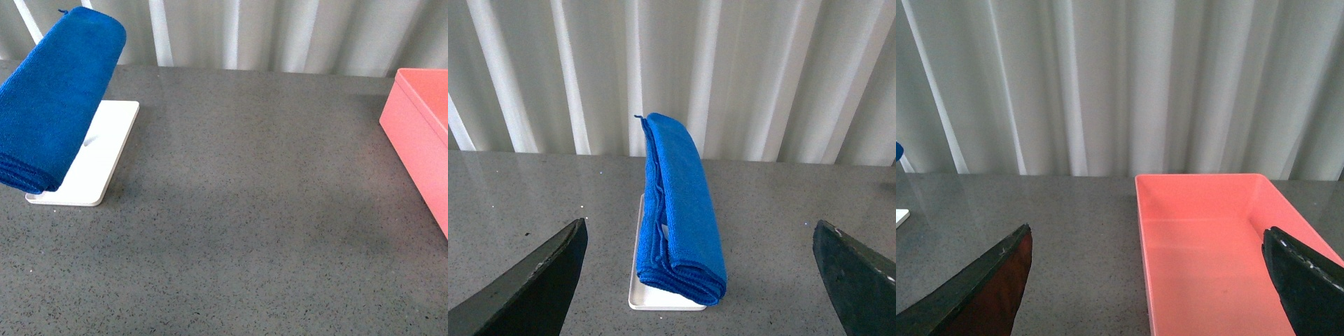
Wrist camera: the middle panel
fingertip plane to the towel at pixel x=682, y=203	0.192 m.
